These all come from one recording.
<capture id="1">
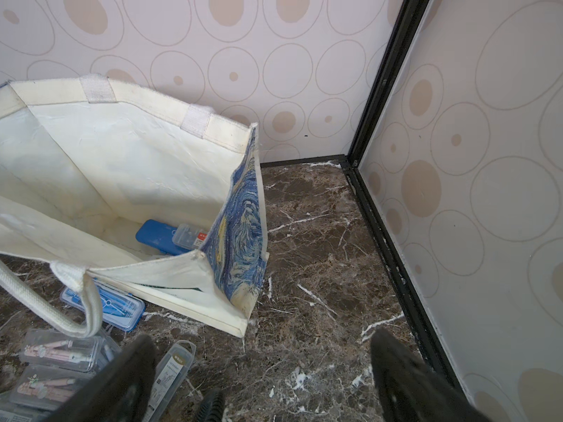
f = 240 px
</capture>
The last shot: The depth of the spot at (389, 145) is 562mm.
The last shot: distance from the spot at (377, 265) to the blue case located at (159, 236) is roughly 438mm
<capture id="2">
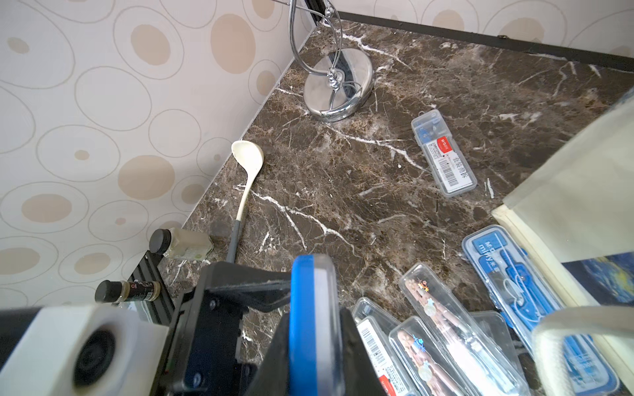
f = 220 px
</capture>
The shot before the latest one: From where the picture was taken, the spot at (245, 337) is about 404mm away.
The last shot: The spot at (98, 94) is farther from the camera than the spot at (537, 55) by 66mm.
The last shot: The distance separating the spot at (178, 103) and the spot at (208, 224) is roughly 248mm.
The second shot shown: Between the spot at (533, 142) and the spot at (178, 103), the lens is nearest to the spot at (533, 142).
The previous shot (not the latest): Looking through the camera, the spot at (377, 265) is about 493mm away.
